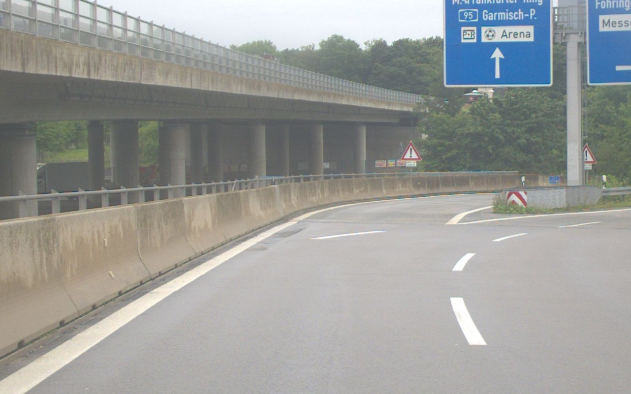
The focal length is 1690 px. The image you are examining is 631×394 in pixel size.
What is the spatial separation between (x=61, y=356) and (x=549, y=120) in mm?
58411

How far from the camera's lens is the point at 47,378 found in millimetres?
12335

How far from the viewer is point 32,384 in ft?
39.2

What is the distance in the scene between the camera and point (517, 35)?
2816 inches

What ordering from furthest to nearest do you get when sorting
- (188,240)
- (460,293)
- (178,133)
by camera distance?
1. (178,133)
2. (188,240)
3. (460,293)

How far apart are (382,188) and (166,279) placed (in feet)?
187

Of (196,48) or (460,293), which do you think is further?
(196,48)

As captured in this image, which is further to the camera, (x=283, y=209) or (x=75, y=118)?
(x=75, y=118)

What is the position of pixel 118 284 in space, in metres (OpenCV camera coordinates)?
(-2.19, 0.96, 18.74)

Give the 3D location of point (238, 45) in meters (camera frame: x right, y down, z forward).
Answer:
(-3.03, -5.98, 66.88)

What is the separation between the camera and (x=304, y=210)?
54808 millimetres

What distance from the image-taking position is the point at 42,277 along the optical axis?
15.0 meters

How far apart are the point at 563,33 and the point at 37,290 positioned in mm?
58180

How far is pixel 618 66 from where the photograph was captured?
70.1m

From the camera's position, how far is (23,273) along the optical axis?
14199 mm

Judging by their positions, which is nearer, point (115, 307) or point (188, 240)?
point (115, 307)

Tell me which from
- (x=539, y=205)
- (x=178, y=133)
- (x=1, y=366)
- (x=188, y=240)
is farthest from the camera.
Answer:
(x=178, y=133)

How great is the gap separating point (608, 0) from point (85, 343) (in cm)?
5765

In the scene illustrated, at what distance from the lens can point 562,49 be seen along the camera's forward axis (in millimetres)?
70909

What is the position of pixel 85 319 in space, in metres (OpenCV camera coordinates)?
(-2.20, 1.17, 16.16)

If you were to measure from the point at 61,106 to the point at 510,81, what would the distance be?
26.8m

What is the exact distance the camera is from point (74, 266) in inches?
653

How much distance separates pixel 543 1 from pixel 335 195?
12.3 meters
